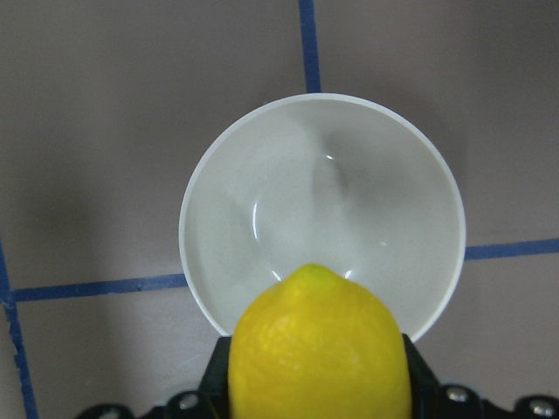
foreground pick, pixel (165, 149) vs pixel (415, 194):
pixel (415, 194)
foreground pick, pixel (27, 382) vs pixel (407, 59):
pixel (407, 59)
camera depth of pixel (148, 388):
30.5 cm
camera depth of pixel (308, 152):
26.9 cm
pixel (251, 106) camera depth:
27.4 cm
